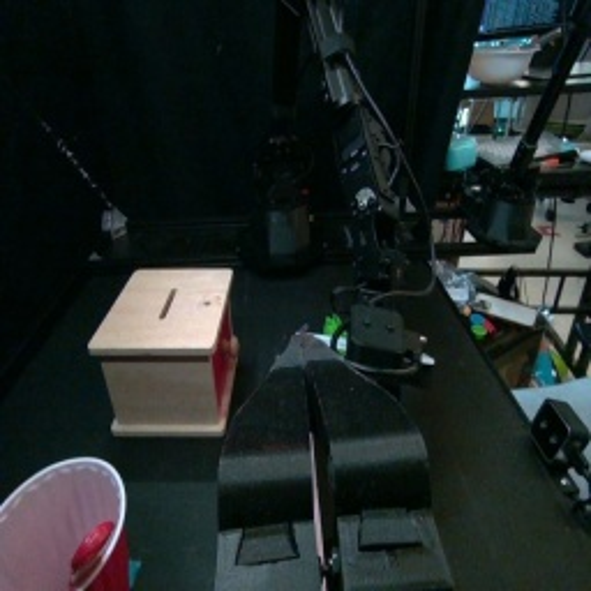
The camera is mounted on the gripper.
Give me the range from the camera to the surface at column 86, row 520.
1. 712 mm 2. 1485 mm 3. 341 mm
3
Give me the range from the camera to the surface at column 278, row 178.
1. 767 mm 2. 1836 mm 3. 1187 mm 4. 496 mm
1
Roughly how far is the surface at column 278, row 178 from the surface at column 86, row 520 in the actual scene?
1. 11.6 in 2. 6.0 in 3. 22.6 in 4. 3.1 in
3
